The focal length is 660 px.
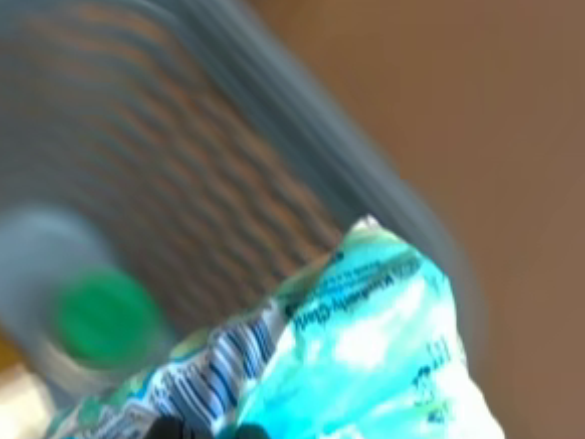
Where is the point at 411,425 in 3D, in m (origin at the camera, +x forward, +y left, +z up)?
(0.114, -0.020, -0.035)

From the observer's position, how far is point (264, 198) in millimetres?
410

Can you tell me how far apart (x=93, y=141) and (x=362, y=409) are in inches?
15.56

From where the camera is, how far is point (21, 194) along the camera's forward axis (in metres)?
0.48

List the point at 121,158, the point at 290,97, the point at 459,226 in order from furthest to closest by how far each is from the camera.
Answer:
the point at 459,226, the point at 121,158, the point at 290,97

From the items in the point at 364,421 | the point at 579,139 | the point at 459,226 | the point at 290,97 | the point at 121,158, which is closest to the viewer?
the point at 364,421

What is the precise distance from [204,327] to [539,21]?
0.35 metres

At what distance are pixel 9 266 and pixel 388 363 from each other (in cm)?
45.0

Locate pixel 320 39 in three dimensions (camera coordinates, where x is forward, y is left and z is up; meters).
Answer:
(0.665, -0.026, 0.181)

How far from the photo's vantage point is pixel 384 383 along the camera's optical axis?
11.2 cm

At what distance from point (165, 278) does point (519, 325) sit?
1.116 feet

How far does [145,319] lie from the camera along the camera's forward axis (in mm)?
439

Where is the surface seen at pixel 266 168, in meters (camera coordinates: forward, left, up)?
(0.398, 0.017, 0.031)

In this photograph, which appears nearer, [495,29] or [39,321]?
[39,321]

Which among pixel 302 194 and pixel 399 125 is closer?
pixel 302 194

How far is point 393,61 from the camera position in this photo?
2.034 ft

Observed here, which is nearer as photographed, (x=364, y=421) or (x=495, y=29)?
(x=364, y=421)

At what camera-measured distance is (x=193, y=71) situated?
0.40 metres

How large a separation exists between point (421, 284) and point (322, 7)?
22.83 inches

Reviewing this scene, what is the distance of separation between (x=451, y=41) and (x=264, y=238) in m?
0.27

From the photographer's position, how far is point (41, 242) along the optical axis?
20.27 inches

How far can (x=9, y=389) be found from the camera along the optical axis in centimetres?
43.1

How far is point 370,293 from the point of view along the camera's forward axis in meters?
0.11
